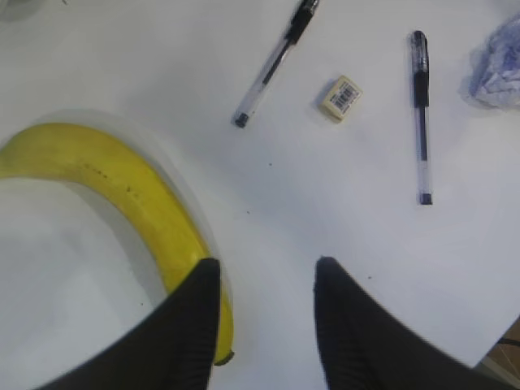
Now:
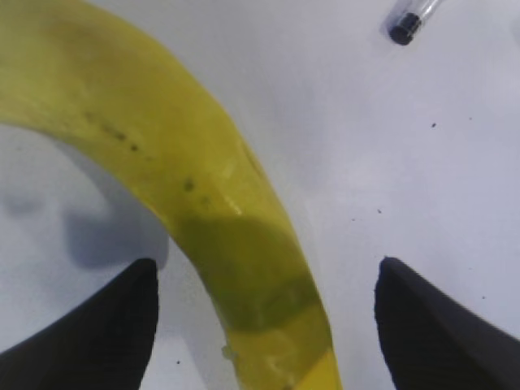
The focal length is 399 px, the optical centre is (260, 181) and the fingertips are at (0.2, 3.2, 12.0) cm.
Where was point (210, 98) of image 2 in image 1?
[137, 156]
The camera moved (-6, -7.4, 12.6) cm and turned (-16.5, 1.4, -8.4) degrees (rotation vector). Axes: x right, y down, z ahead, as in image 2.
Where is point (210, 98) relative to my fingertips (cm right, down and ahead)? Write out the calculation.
Match in image 1: (137, 156)
Lens distortion: small
Without the rotation = (137, 156) rotated by (16.5, -1.4, 8.4) degrees = (131, 14)
Shift in y = 14 - 98 = -84 px
Pixels from centre = 14 - 181 = -167 px
Depth = (focal length * move down - pixels from centre * move ahead) / shift = (399 * (-7.4) - (-167) * 12.6) / (-84) = (-2952.6 - (-2104.2)) / (-84) = -848.4 / (-84) = 10.1 cm
Right of the camera = (x - centre x) * depth / focal length = (210 - 260) * 10.1 / 399 = -1.3 cm
Down from the camera = (y - centre y) * depth / focal length = (98 - 181) * 10.1 / 399 = -2.1 cm
Offset = (right, down, depth) - fingertips = (-1.3, -2.1, 10.1) - (0.2, 3.2, 12.0) = (-1.5, -5.3, -1.9) cm
If I closed now, would that point be between the fingertips? no
